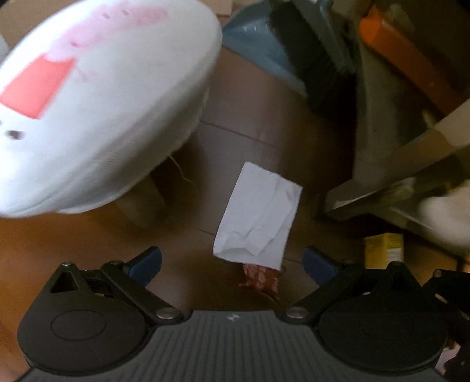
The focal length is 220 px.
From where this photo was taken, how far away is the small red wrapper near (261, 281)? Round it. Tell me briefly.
The small red wrapper near (261, 281) appears at a camera distance of 25 cm.

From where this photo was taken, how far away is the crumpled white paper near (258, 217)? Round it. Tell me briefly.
The crumpled white paper near (258, 217) appears at a camera distance of 28 cm.

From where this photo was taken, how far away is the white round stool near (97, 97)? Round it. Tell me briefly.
The white round stool near (97, 97) appears at a camera distance of 11 cm.

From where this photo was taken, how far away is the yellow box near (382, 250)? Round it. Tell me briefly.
The yellow box near (382, 250) appears at a camera distance of 24 cm.

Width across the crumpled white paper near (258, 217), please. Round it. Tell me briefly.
For the crumpled white paper near (258, 217), the width is 9 cm.

